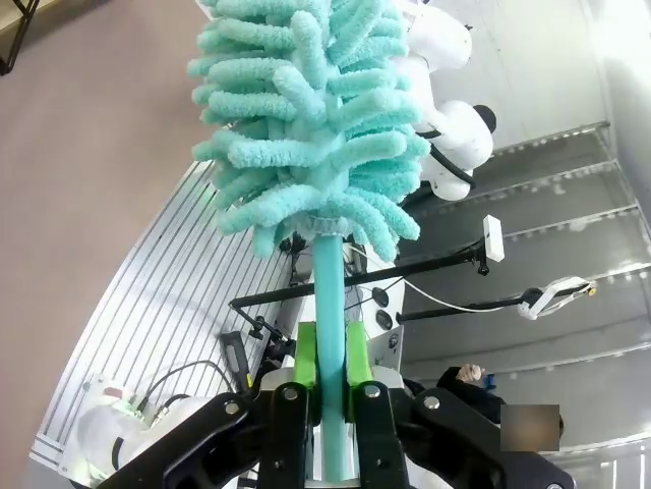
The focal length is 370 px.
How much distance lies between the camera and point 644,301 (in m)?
2.251

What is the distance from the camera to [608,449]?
171.3 cm

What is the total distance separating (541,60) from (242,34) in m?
3.409

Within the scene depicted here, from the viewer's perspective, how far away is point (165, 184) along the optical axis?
74.5 cm

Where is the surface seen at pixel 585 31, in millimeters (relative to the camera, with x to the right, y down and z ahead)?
(2115, -1791, 2090)

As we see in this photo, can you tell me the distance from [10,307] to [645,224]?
12.230ft

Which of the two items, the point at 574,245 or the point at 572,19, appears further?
the point at 574,245

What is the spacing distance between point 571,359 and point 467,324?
1.004 meters

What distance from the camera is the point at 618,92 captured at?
6.681 feet

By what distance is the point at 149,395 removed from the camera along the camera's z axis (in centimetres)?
60.4

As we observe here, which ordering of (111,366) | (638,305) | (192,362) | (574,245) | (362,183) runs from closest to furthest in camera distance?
(362,183) → (111,366) → (192,362) → (638,305) → (574,245)

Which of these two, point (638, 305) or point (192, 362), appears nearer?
point (192, 362)

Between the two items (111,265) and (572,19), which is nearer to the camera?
(111,265)

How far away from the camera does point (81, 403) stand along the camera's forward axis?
1.595ft

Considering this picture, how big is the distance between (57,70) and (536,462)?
31.39 inches

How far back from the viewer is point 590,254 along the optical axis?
269.0 centimetres

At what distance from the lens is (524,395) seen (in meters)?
2.388

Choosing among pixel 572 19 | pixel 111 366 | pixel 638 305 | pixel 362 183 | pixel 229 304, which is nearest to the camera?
pixel 362 183

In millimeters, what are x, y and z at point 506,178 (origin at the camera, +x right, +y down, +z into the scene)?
(1837, -733, 3439)

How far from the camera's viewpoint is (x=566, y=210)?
2.958 metres

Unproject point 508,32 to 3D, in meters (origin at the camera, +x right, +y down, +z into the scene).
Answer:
(1.490, -1.791, 2.406)

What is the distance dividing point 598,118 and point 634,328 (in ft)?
6.269
